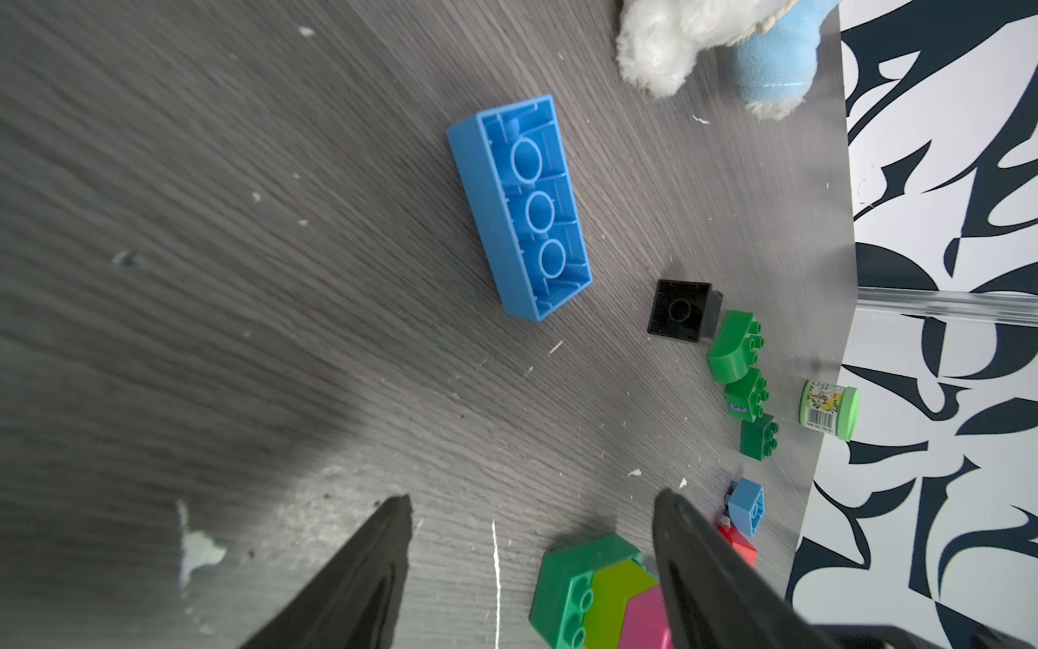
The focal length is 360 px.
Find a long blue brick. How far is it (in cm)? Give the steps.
Location: (520, 207)
Edge pixels: (476, 224), (575, 199)
Apparent span = √((575 − 476)² + (224 − 199)²) = 102 px
Physical span ≈ 3.6 cm
Distance = focal length × physical span ÷ apparent span = 360 × 3.6 ÷ 102 = 12.7 cm
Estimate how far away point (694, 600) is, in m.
0.067
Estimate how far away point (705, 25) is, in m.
0.146
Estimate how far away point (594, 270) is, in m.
0.178
